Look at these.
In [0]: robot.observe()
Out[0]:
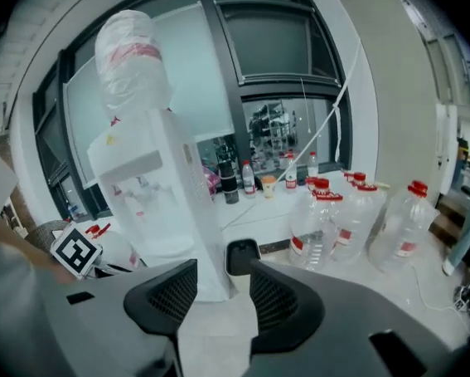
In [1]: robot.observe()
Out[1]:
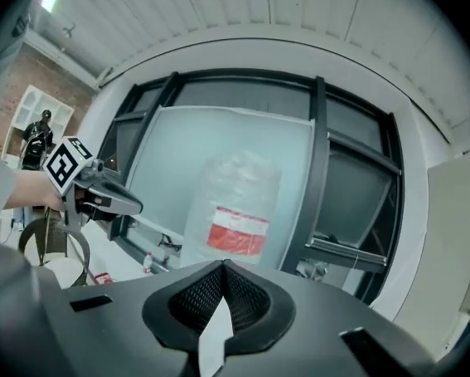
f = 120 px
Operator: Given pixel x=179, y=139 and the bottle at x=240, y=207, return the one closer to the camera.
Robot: The bottle at x=240, y=207.
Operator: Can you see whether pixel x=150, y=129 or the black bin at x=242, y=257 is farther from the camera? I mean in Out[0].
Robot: The black bin at x=242, y=257.
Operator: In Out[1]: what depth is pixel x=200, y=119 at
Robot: 40.9 inches.
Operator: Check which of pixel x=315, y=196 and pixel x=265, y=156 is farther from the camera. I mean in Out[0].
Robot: Pixel x=265, y=156.
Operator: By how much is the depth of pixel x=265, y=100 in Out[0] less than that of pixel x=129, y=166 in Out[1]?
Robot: 9.9 inches.
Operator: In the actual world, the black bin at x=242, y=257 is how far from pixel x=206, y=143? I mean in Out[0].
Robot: 31.1 inches.
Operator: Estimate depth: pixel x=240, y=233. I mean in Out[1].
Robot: 11.1 inches.
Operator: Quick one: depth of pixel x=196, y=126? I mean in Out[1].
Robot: 40.7 inches.
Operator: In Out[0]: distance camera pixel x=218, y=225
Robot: 25.6 inches.
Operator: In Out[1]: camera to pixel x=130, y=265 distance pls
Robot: 31.1 inches.
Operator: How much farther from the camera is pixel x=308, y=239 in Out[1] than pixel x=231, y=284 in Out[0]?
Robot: 4.0 inches.
